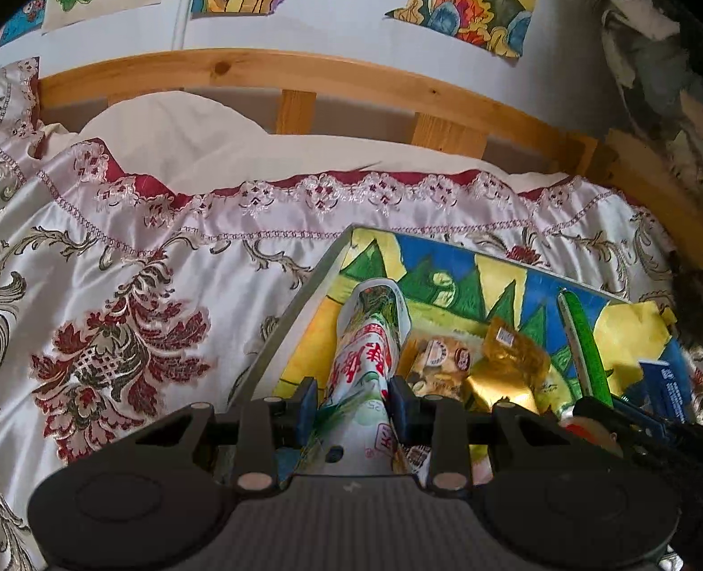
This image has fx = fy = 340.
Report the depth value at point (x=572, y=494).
4.4 centimeters from the camera.
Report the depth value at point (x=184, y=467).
5.6 centimeters from the camera.
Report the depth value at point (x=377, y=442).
9.9 centimeters from the camera.
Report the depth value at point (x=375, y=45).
40.3 centimeters from the camera.
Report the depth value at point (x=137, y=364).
19.1 centimeters from the camera.
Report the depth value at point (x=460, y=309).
27.9 centimeters from the camera.
